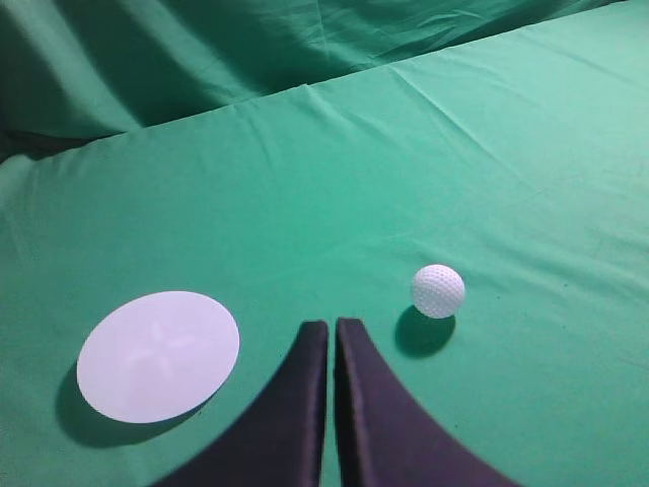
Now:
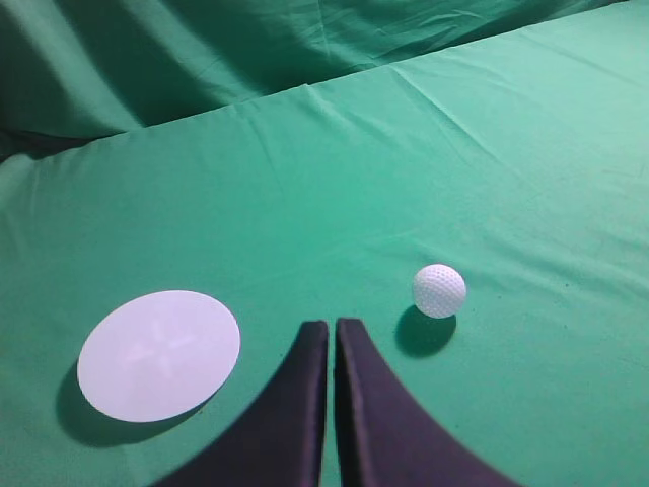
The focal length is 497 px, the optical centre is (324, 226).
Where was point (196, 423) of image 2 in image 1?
[195, 424]
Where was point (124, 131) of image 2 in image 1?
[123, 131]
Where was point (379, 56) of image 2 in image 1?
[378, 56]
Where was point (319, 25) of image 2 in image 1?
[319, 25]
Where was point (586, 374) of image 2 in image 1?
[585, 374]
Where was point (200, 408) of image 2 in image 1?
[200, 408]
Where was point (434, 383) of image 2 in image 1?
[433, 383]
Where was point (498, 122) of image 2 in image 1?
[497, 122]
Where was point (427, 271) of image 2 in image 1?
[426, 271]
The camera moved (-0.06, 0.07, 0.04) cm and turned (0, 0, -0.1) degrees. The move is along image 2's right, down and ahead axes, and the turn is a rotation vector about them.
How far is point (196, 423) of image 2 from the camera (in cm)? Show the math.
Match in image 1: (195, 424)
Lens distortion: small
Without the rotation = (195, 424) rotated by (0, 0, 0.1) degrees = (195, 424)
Shift in x = 195 - 196 = -1 px, too small to triangulate
Depth by eye: about 34.6 cm
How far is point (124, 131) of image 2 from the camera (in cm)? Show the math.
Match in image 1: (123, 131)
Lens distortion: small
Without the rotation = (123, 131) rotated by (0, 0, 0.1) degrees = (123, 131)
Shift in x = 123 - 124 = -1 px, too small to triangulate
Depth by eye: about 72.3 cm
